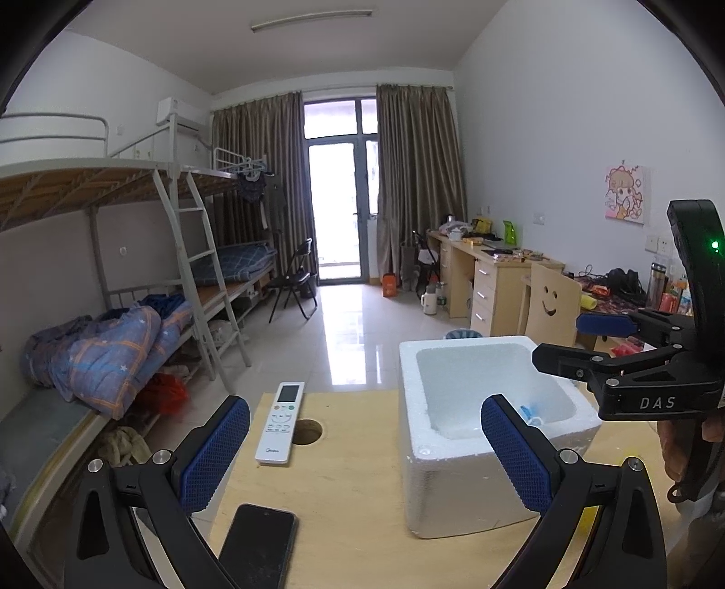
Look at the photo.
Between the phone at <258, 544> and the remote control at <281, 422>, the distance is 0.21 meters.
The picture puts the wooden desk at <354, 480> at a depth of 0.32 meters.
The remote control at <281, 422> sits 0.40 meters from the camera.
The wooden desk at <354, 480> lies at a distance from the spot at <425, 332> of about 2.12 meters.
Depth-wise, the spot at <425, 332> exceeds the phone at <258, 544> by 2.16 meters.
